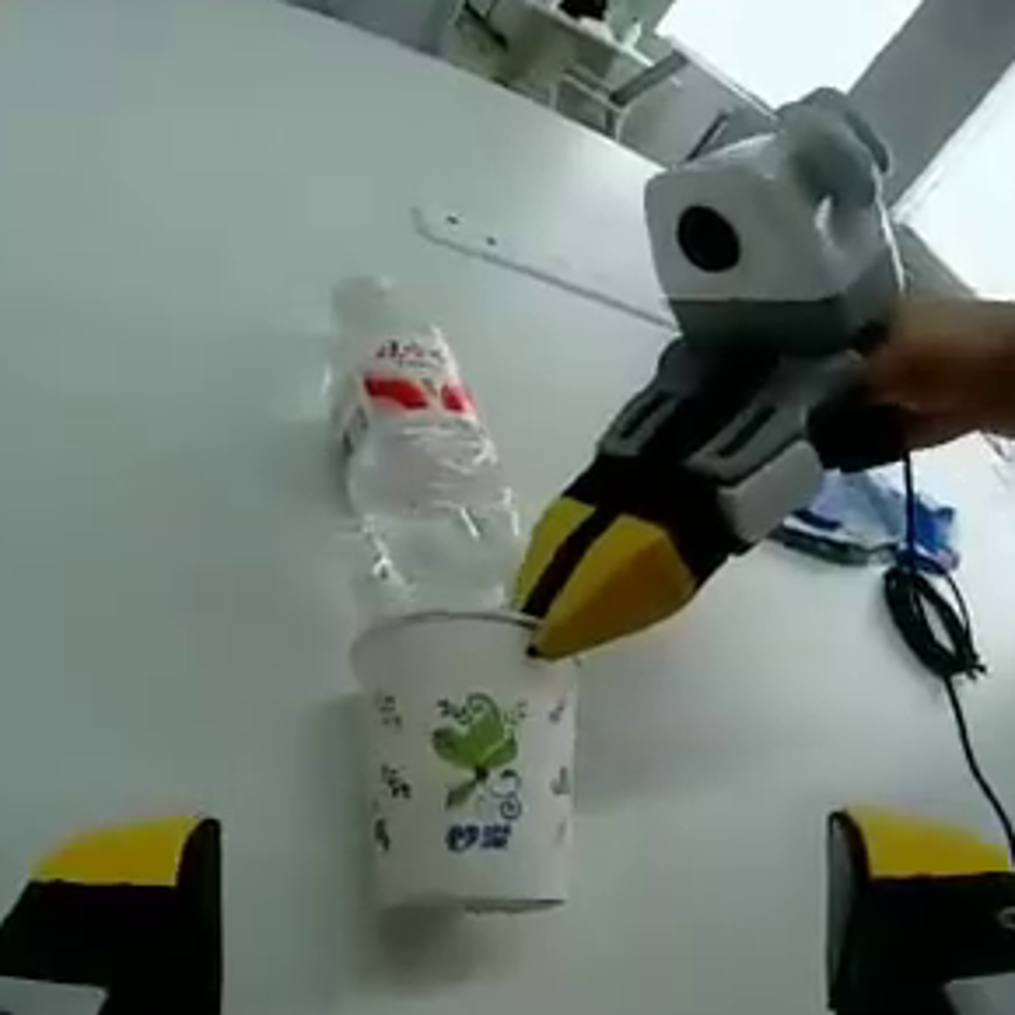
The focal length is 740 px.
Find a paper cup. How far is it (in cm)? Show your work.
Location: (470, 719)
Opposite edges: (369, 761), (572, 761)
Apparent size = 572 - 369 = 203 px
True size ≈ 5.7 cm
Distance = focal length × true size / apparent size = 740 × 5.7 / 203 = 20.8 cm
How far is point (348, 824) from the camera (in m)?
0.209
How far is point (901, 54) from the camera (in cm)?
256.9
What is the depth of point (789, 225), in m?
0.203
